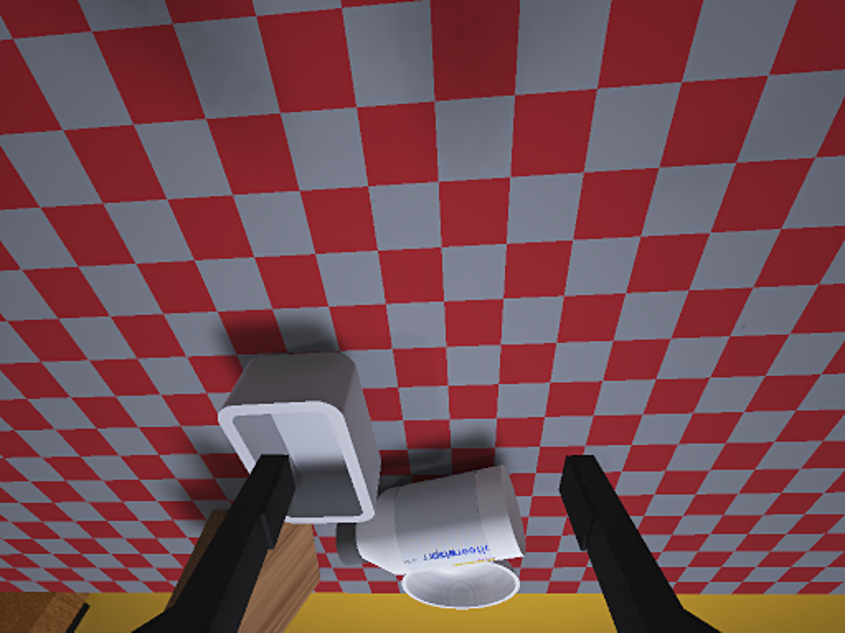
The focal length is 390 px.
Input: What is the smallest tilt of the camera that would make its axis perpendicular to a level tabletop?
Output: 35°
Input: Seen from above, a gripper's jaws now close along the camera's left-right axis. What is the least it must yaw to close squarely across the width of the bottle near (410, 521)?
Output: 66°
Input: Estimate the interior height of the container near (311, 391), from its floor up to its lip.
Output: 0.03 meters
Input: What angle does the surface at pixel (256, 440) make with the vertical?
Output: 0°
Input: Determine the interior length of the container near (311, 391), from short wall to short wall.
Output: 0.09 meters
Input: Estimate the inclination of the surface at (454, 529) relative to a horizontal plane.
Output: 48°
